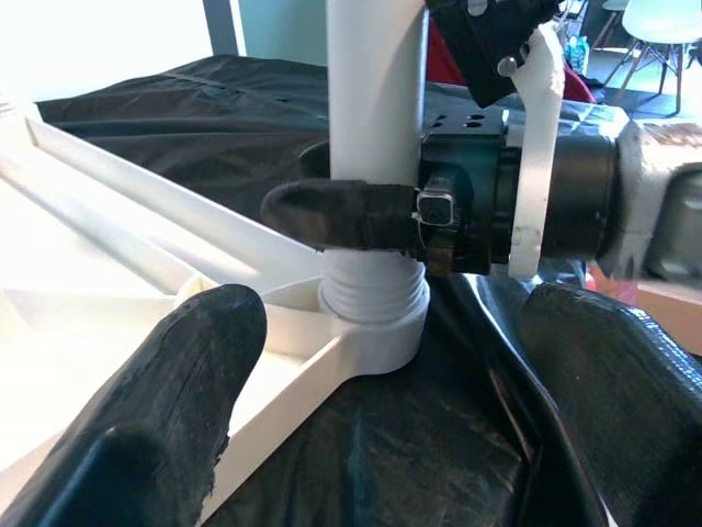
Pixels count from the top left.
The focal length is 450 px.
Say the depth of the spot at pixel (386,200). Reply in plain English. 0.156 metres from the camera.
Who's farther from the camera here, the spot at pixel (406,494) or the spot at pixel (376,283)? Reply in plain English. That would be the spot at pixel (376,283).
Say the depth of the spot at pixel (448,270). Reply in plain English. About 0.162 metres from the camera.
Checking: how far is the spot at pixel (376,283) from the spot at pixel (162,200)? Reply in plain English. The distance is about 0.184 metres.
Checking: how far is the spot at pixel (148,190) from my camera right now? Reply in plain English. Roughly 0.309 metres.
How far would I have to move to get from the spot at pixel (386,200) to the spot at pixel (448,270) in a straight line? Reply in plain English. The distance is about 0.034 metres.
